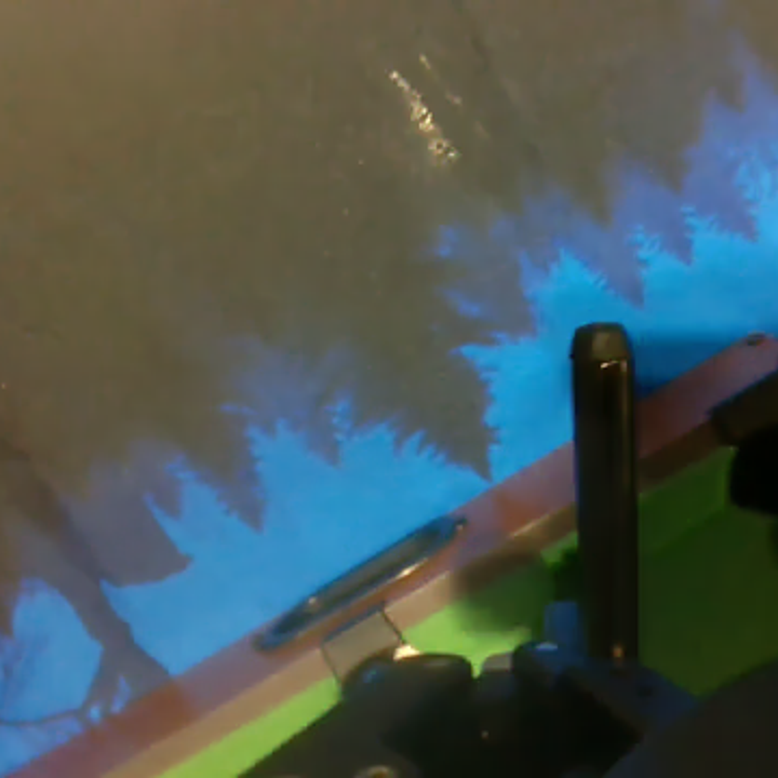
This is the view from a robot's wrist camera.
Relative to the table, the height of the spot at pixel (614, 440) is 9 centimeters.
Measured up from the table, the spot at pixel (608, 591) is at 9 centimeters.
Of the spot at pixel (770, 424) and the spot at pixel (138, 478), the spot at pixel (138, 478) is lower.
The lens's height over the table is 37 centimeters.
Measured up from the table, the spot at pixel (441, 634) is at 7 centimeters.
